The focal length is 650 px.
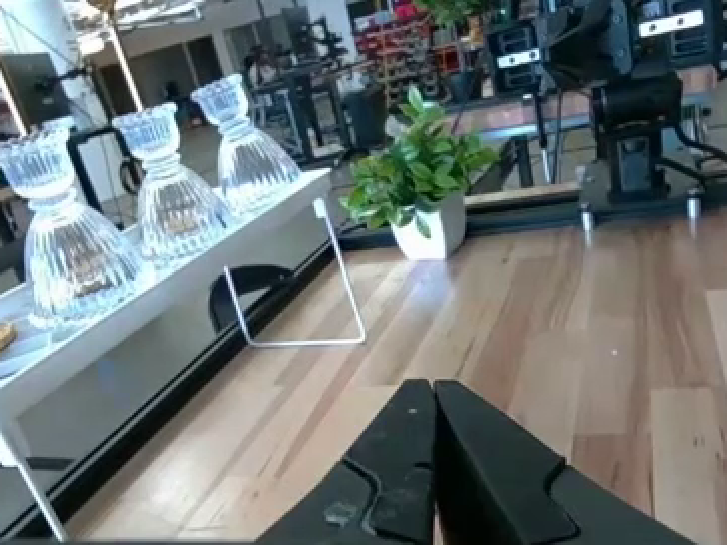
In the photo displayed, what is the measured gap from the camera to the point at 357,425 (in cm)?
46.1

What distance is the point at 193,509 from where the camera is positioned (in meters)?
0.417

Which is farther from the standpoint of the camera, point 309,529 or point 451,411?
point 451,411

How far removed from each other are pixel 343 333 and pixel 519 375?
0.200 m

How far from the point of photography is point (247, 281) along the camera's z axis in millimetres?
721

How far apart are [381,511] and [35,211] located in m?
0.325

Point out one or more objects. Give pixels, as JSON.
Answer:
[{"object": "glass holders", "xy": [173, 183]}]

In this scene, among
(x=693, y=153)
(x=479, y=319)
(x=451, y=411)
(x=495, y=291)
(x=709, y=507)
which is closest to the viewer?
(x=451, y=411)

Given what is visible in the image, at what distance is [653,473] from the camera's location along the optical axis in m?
0.340

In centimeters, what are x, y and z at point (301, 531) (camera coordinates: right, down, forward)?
(-0.6, 2.4, 5.9)

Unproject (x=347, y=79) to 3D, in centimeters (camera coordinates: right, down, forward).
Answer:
(-9.7, -118.7, 407.1)

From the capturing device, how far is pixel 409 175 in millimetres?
688

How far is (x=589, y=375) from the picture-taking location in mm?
445

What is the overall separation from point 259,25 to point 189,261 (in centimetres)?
369.3

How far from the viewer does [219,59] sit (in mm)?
3673

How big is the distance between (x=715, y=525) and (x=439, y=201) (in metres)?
0.449

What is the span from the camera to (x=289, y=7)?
3.842m

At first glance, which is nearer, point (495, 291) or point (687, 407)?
point (687, 407)
